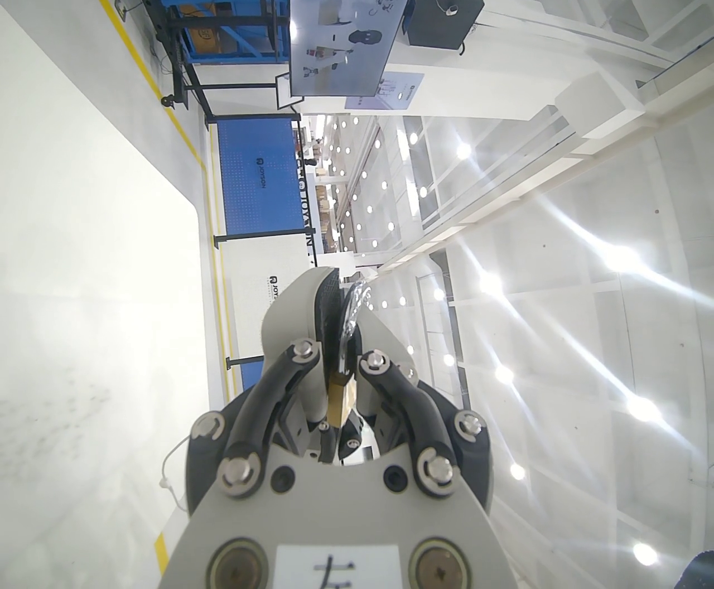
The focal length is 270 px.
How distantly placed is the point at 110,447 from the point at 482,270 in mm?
7433

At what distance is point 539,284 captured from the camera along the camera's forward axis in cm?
575.0

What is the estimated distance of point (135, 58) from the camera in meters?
1.532

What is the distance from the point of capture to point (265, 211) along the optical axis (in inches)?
123.48

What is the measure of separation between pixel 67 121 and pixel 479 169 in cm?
718.1

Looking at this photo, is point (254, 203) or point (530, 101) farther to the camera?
point (530, 101)

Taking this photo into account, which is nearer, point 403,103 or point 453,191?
point 403,103

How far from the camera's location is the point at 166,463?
410 millimetres

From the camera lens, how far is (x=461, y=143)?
6173 millimetres

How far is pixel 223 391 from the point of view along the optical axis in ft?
9.287

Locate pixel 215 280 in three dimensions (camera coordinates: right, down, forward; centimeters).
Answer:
(-146.4, -14.7, 292.4)

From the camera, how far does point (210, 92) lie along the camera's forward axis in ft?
9.072

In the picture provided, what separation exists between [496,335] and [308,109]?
20.644ft

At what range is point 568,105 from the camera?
3.390m

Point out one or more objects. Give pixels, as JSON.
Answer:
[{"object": "lock", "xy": [340, 399]}]

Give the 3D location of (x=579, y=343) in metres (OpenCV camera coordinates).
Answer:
(4.754, 1.021, 5.243)

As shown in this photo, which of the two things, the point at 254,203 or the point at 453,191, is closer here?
the point at 254,203

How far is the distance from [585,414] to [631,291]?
2.593 meters
